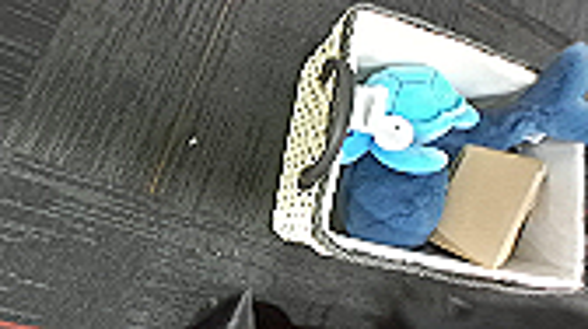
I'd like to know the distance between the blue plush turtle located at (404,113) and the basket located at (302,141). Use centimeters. Approximately 13.6cm.
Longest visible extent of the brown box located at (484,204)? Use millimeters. It comes to about 135mm.
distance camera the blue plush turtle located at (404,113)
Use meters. 0.399m from the camera.
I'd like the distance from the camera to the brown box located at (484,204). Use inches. I'd say 15.0in.
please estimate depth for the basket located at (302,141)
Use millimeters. The depth is 430mm.
